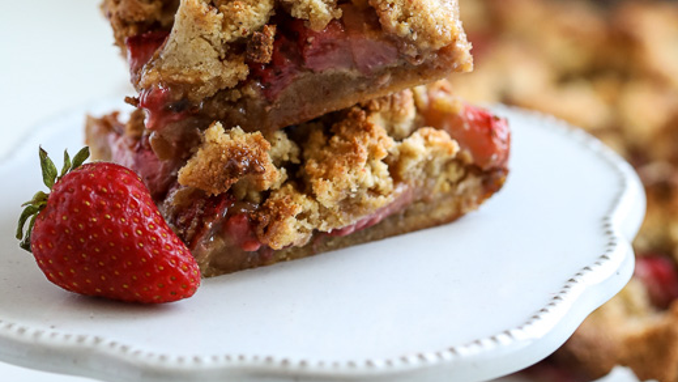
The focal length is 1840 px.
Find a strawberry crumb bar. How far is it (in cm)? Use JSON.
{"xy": [319, 175], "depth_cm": 36.5}
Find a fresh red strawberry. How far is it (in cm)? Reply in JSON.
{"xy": [105, 234], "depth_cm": 34.2}
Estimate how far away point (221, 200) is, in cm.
36.0
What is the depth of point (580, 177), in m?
0.404
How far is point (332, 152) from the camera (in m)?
0.368
